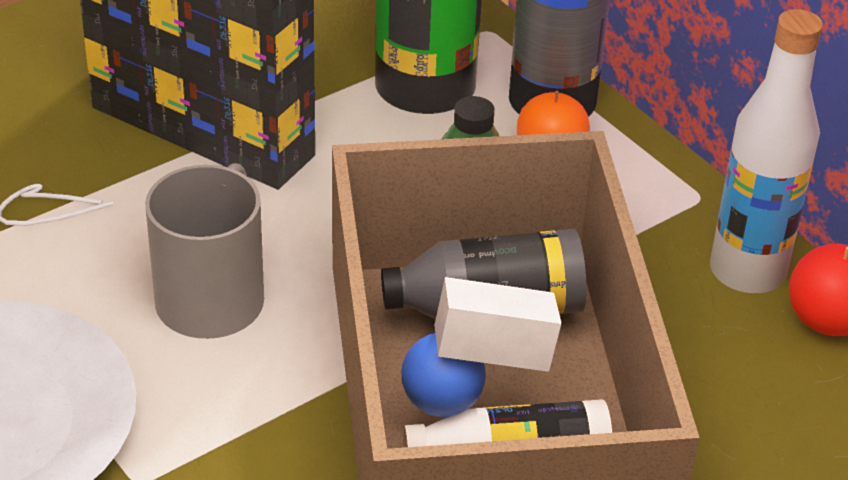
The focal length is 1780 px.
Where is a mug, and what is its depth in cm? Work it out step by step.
Pixel: (210, 267)
Edges: (201, 165), (209, 338)
Size in the image = √((209 − 201)² + (338 − 165)²) = 173 px
Physical size ≈ 12.7 cm
Distance = focal length × physical size ÷ size in the image = 1780 × 12.7 ÷ 173 = 130.7 cm
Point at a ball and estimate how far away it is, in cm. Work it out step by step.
Pixel: (440, 380)
Edges: (405, 357), (475, 401)
Size in the image = √((475 − 405)² + (401 − 357)²) = 83 px
Physical size ≈ 5.5 cm
Distance = focal length × physical size ÷ size in the image = 1780 × 5.5 ÷ 83 = 118.0 cm
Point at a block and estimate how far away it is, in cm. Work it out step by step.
Pixel: (497, 324)
Edges: (436, 316), (558, 333)
Size in the image = √((558 − 436)² + (333 − 316)²) = 123 px
Physical size ≈ 8.1 cm
Distance = focal length × physical size ÷ size in the image = 1780 × 8.1 ÷ 123 = 117.2 cm
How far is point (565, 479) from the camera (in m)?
1.097
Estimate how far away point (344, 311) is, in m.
1.251
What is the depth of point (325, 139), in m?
1.477
